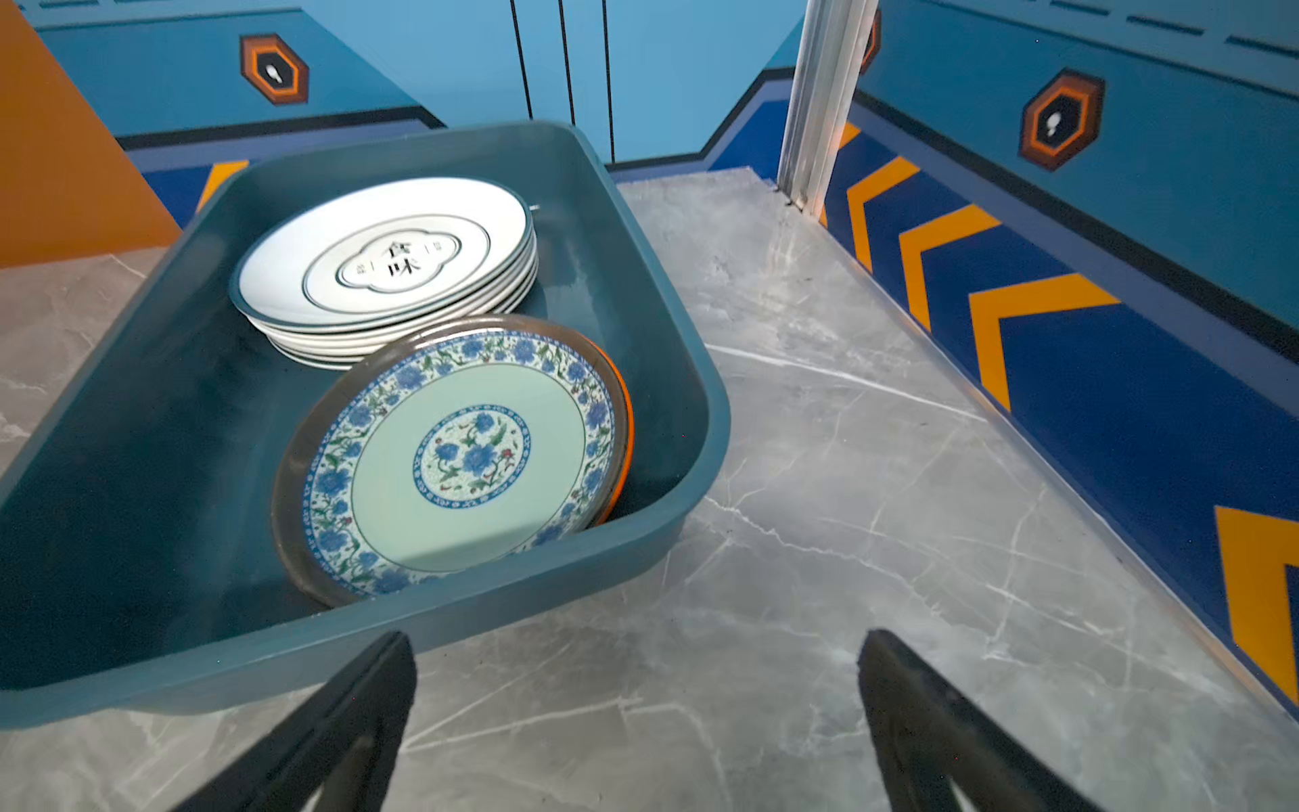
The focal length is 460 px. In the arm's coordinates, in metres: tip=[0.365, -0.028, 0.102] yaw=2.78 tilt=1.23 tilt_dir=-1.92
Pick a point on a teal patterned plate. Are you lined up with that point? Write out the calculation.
Teal patterned plate: pixel (457, 455)
Spot straight below the gripper: (638, 739)
Offset right in the image ≈ -0.084 m
Offset up in the image ≈ 0.102 m
Image right, in the arm's axes = (cos(yaw), sin(yaw)) = (cos(2.78), sin(2.78)) = (-0.935, 0.354)
Image up, in the arm's axes = (-sin(yaw), cos(yaw)) = (-0.354, -0.935)
Move = offset right × image right + offset up × image up = -0.084 × (-0.935, 0.354) + 0.102 × (-0.354, -0.935) = (0.042, -0.125) m
New position = tip + move = (0.365, -0.028) + (0.042, -0.125) = (0.407, -0.153) m
Length of the move = √(0.042² + (-0.125)²) = 0.132 m
Lined up (within 0.02 m)? 0.132 ≥ 0.02, so no
